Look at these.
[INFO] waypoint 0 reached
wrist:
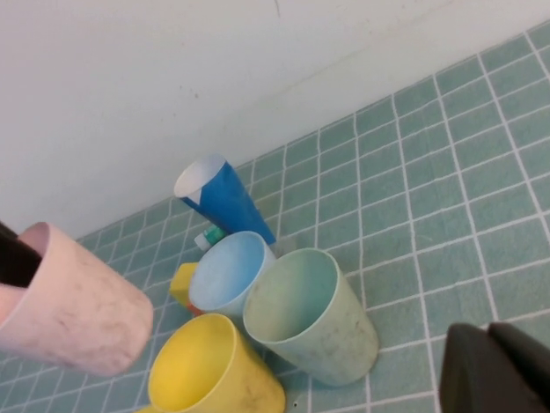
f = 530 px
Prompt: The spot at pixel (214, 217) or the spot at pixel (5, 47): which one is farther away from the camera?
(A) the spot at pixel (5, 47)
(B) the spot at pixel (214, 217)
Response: A

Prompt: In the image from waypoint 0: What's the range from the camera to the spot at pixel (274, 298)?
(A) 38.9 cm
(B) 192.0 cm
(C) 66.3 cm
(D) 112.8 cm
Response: A

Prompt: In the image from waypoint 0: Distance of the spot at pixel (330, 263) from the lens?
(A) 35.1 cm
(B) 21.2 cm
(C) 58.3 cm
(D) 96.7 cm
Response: A

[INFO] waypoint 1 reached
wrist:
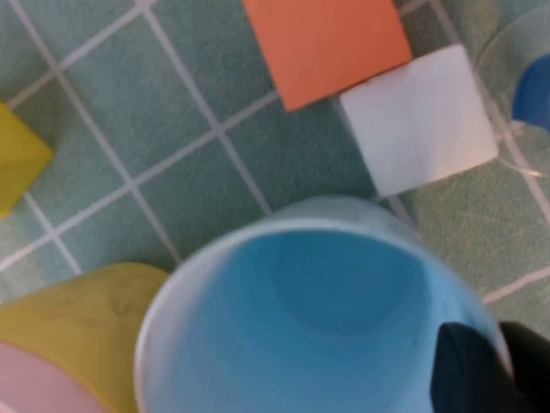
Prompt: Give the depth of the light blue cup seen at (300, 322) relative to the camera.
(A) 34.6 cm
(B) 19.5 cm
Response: B

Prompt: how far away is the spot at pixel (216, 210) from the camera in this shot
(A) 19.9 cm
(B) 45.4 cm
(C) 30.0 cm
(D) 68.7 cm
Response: A

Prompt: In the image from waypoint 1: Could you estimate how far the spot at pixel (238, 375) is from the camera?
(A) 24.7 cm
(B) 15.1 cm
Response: B

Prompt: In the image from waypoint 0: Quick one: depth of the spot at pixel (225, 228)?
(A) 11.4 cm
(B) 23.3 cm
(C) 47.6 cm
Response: C

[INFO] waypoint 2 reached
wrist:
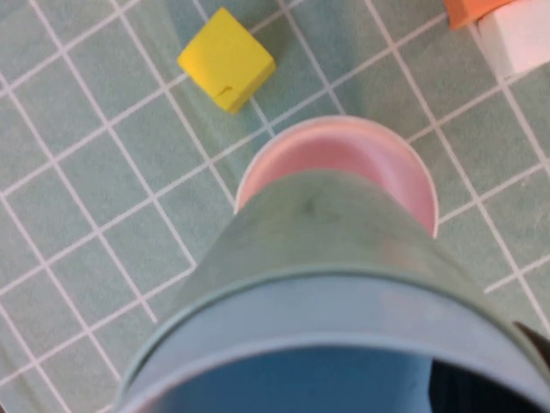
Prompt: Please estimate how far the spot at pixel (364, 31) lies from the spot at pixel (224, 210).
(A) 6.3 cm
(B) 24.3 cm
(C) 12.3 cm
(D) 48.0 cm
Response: C

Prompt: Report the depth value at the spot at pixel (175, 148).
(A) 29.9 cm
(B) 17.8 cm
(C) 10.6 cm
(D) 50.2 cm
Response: A

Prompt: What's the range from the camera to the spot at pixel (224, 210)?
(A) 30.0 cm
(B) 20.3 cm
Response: A

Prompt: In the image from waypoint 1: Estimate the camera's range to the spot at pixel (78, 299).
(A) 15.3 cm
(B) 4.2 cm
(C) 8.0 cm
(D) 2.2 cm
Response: A

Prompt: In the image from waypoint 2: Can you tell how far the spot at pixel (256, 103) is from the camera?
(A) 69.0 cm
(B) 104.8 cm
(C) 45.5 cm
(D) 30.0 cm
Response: D

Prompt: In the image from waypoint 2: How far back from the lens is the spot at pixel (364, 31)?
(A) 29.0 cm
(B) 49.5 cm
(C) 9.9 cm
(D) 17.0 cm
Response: A

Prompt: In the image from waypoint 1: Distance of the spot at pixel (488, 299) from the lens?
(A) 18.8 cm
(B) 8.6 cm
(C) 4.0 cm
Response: A

